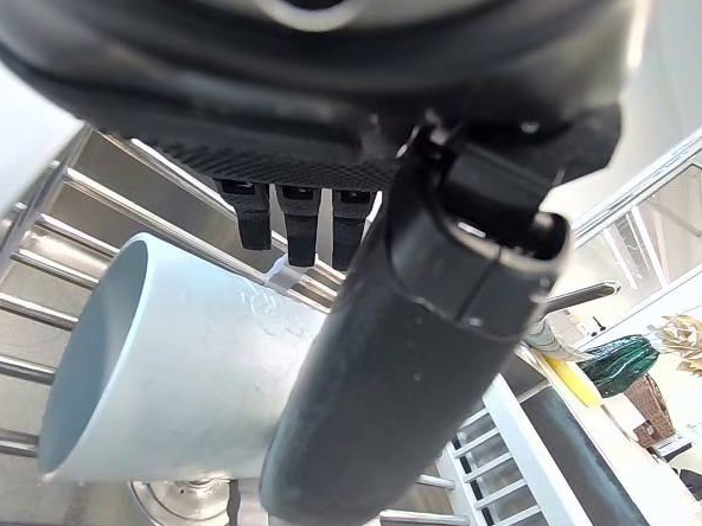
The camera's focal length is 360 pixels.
Camera distance of the surface at (x=578, y=115)?

5.2 centimeters

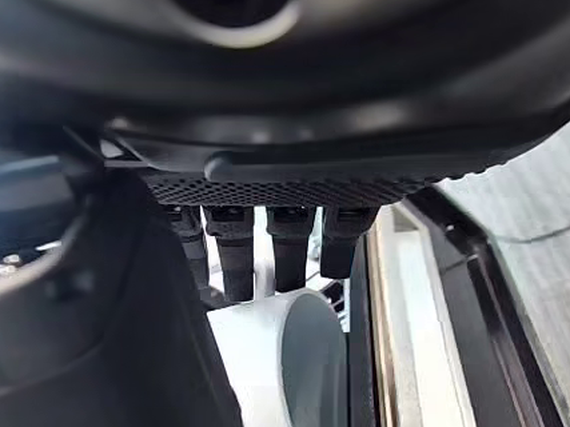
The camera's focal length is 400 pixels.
Camera distance of the surface at (x=166, y=384)?

5.9 centimeters

